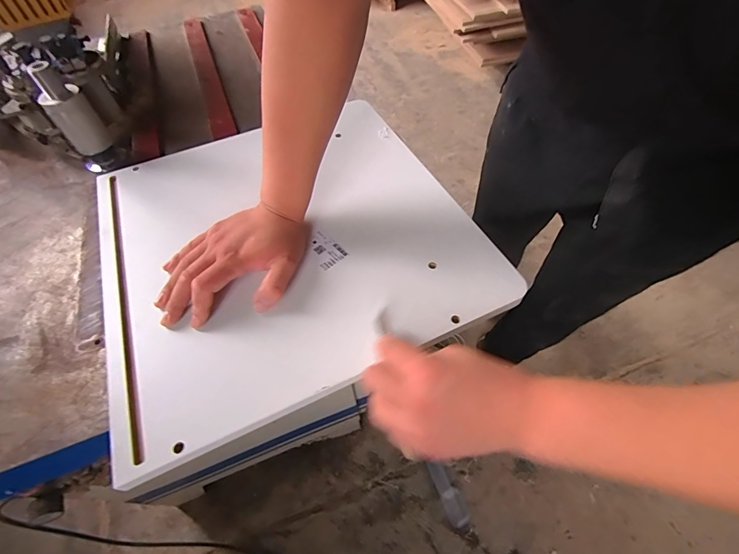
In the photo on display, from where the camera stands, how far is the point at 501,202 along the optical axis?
2.244 feet

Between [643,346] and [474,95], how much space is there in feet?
4.954

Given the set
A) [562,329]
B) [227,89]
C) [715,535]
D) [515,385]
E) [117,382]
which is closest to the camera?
[515,385]

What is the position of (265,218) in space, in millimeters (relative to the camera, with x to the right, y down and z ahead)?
(-118, -66, 419)

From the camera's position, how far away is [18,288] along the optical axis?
47.1cm

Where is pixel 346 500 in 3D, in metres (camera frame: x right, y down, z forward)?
(-0.063, 0.606, 1.010)

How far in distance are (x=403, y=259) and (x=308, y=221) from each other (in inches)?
5.24

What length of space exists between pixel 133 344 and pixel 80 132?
1.276 ft

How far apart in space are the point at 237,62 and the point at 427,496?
1146 millimetres

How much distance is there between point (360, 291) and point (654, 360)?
3.942ft

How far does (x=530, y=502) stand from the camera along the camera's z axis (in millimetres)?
1002

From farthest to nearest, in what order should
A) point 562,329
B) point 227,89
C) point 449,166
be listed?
point 449,166 → point 562,329 → point 227,89

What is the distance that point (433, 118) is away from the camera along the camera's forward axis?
203.2 centimetres

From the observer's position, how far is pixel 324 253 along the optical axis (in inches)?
17.63

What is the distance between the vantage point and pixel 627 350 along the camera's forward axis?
1.191 metres

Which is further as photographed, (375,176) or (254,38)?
(254,38)

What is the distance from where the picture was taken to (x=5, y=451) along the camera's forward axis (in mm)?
359

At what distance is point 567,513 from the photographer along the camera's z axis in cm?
98.3

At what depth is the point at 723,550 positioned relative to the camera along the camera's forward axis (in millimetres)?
916

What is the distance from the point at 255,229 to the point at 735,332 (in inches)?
61.57

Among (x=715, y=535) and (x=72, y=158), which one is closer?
(x=72, y=158)

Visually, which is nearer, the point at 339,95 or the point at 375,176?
the point at 339,95

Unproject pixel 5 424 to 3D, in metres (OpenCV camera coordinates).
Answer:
(-0.366, 0.148, 0.374)
